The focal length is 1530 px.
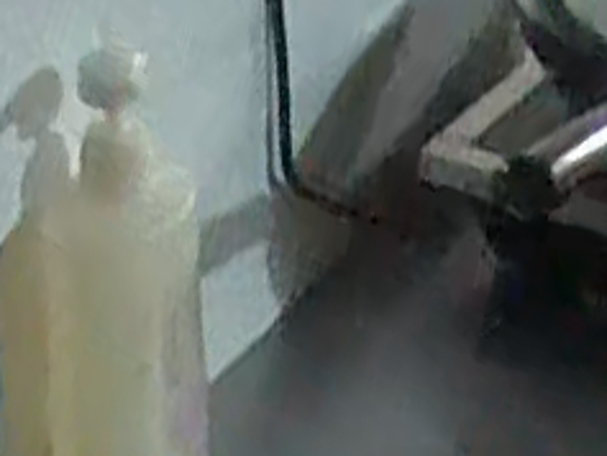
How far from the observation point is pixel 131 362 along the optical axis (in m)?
0.770

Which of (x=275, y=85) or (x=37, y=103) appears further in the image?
(x=275, y=85)

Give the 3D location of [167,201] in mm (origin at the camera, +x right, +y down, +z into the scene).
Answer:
(-65, -13, 735)

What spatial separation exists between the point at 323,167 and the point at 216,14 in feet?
0.913

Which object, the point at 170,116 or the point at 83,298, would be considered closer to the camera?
the point at 83,298

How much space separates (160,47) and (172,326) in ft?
0.750

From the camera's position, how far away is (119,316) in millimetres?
756

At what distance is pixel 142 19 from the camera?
922 millimetres

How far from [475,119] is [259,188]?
24.1 centimetres

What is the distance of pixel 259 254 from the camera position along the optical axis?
1.039 metres

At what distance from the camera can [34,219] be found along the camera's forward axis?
0.730 metres

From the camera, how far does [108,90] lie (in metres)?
0.705

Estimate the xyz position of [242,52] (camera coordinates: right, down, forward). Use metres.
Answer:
(-0.036, -0.103, 0.903)

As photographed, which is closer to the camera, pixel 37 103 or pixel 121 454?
pixel 37 103

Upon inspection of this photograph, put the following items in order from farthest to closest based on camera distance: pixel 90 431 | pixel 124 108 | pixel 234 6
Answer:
pixel 234 6, pixel 90 431, pixel 124 108

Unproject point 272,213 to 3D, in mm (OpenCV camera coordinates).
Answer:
(-20, -9, 1009)

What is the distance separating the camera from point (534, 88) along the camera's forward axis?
1.089 meters

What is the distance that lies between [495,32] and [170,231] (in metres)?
0.393

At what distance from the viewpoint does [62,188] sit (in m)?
0.722

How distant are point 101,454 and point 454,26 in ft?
1.498

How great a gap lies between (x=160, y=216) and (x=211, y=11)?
196 millimetres

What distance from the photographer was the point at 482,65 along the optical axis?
3.606 ft

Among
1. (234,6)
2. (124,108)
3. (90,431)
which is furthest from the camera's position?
(234,6)
